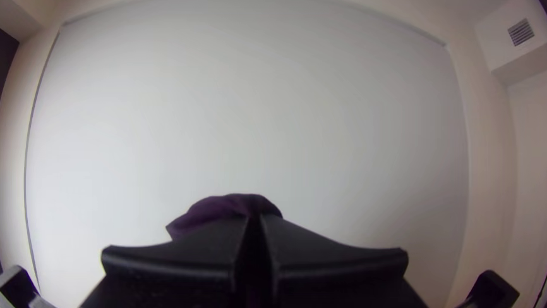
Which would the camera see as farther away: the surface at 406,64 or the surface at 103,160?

the surface at 406,64

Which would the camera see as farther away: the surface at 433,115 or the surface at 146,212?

the surface at 433,115

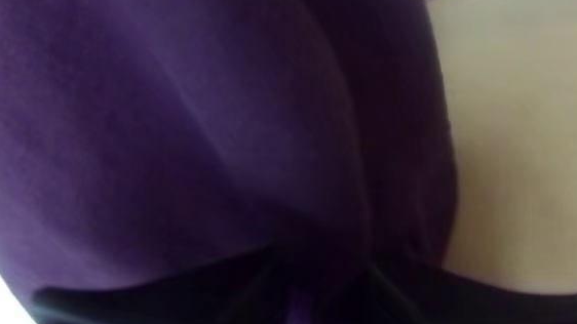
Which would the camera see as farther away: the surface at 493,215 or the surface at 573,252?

the surface at 493,215

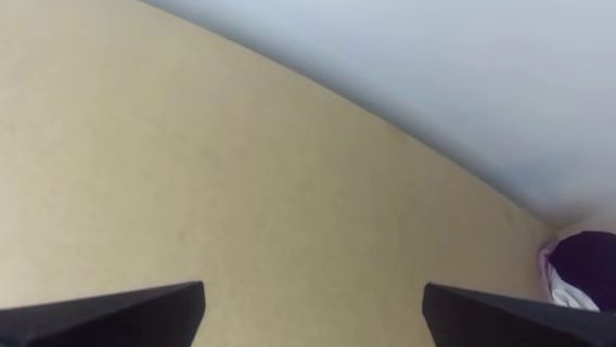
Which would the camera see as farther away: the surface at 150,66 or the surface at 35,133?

the surface at 150,66

